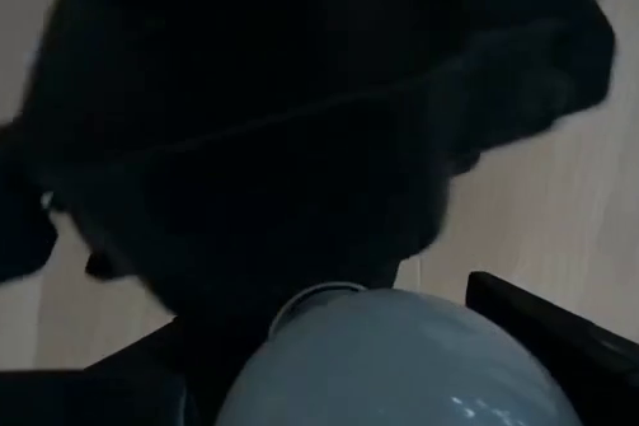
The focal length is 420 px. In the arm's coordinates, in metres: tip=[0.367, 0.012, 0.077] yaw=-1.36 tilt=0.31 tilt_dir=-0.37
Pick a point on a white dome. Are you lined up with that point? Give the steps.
White dome: at (398, 364)
Going straight down, the gripper lands at: (370, 291)
Gap right in the image ≈ -0.009 m, ignoring height (the point only appears right of the landing spot because of the viewpoint)
Gap up in the image ≈ 0.003 m
Image right, in the arm's axes = (cos(yaw), sin(yaw)) = (cos(-1.36), sin(-1.36)) = (0.209, -0.978)
Image up, in the arm's axes = (-sin(yaw), cos(yaw)) = (0.978, 0.209)
Move = gap right × image right + gap up × image up = -0.009 × (0.209, -0.978) + 0.003 × (0.978, 0.209) = (0.001, 0.009) m
New position = tip + move = (0.367, 0.012) + (0.001, 0.009) = (0.368, 0.021) m
Distance to move = √(0.001² + 0.009²) = 0.009 m
Lined up (within 0.02 m)? 0.009 < 0.02, so yes
